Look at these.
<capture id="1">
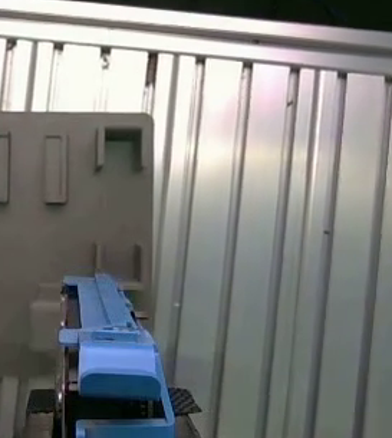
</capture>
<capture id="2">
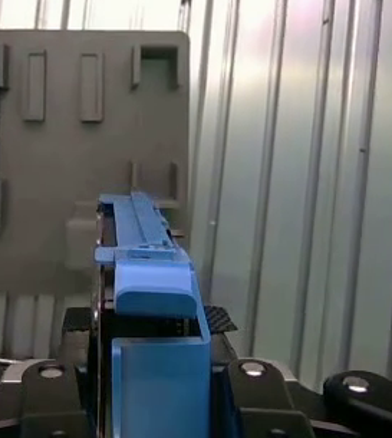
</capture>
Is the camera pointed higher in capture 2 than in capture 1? no
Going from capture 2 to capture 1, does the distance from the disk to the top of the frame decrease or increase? increase
